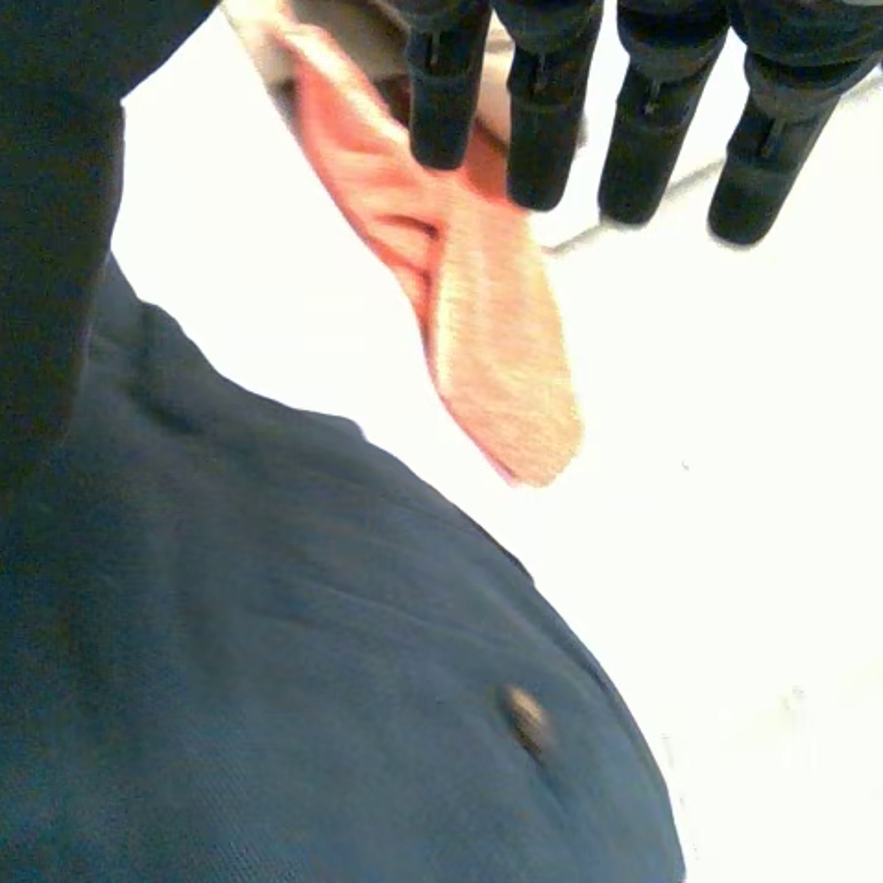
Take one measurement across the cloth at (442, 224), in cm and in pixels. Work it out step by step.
True span ≈ 27.0 cm
Edge pixels: (353, 64), (572, 456)
Apparent span = √((572 − 353)² + (456 − 64)²) = 449 px
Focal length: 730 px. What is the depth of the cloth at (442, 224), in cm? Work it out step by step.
Depth = focal length × true span / apparent span = 730 × 27.0 / 449 = 43.9 cm
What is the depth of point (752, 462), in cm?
67.9
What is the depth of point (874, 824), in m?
0.517
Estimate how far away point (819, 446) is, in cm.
65.2
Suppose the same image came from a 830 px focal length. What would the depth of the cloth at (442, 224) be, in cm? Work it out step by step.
Depth = focal length × true span / apparent span = 830 × 27.0 / 449 = 49.9 cm
